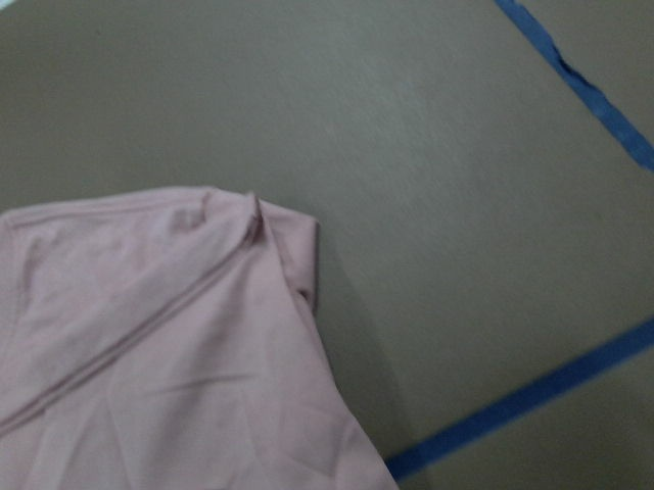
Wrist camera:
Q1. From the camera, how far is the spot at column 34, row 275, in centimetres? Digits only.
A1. 27.2

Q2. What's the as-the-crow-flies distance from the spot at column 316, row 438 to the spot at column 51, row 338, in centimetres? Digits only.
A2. 15.8

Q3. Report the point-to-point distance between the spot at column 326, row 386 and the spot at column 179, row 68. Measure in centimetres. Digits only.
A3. 21.0

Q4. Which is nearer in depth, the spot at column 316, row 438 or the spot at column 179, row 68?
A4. spot at column 316, row 438

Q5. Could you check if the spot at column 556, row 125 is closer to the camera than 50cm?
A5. yep

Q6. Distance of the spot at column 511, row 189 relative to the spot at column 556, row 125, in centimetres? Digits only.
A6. 3.9

